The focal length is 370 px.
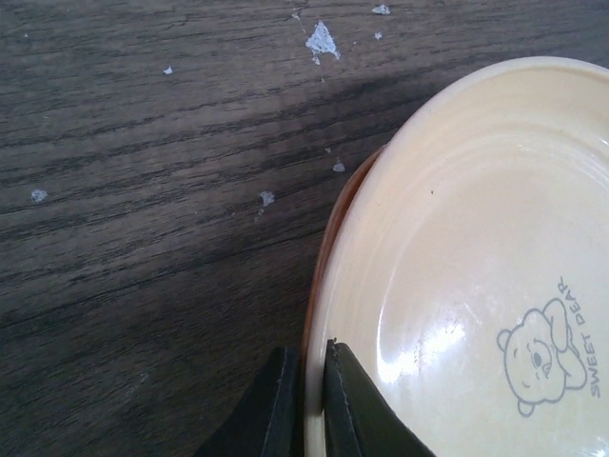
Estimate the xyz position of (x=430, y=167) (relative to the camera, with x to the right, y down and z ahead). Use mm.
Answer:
(40, -21, 123)

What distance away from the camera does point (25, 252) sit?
102mm

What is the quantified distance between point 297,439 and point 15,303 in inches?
3.25

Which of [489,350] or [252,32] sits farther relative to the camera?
[252,32]

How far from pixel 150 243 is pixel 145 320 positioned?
0.92 inches

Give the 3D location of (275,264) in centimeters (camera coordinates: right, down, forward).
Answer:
(-1.1, 1.1, 12.8)

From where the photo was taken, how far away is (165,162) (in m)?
0.123

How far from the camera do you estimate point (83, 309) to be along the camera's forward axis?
10.4 centimetres

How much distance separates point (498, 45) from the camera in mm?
205

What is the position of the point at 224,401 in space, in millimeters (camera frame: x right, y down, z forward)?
(-25, 51, 111)

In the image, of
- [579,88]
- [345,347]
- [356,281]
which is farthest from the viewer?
[579,88]

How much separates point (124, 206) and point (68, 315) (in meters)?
0.035

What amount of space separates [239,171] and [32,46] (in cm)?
7.5

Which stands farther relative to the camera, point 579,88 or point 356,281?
point 579,88

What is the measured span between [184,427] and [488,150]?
0.442 ft

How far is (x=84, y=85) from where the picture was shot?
0.120m

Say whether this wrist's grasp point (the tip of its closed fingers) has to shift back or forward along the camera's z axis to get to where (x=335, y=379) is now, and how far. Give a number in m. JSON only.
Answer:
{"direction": "back", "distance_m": 0.021}

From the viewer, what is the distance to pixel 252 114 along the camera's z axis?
0.456ft

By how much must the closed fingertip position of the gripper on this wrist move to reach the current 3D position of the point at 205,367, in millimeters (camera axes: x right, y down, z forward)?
(-32, 6, 17)

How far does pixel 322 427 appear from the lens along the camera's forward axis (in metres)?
0.081

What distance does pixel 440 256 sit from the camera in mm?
125

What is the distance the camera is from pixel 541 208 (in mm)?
142

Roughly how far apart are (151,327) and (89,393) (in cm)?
2.3

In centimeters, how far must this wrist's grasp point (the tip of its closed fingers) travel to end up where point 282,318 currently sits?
3.1

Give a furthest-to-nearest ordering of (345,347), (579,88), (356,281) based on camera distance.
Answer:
(579,88)
(356,281)
(345,347)

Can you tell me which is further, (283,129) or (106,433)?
(283,129)

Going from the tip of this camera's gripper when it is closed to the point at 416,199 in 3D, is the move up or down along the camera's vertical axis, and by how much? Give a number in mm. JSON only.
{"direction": "up", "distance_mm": 45}
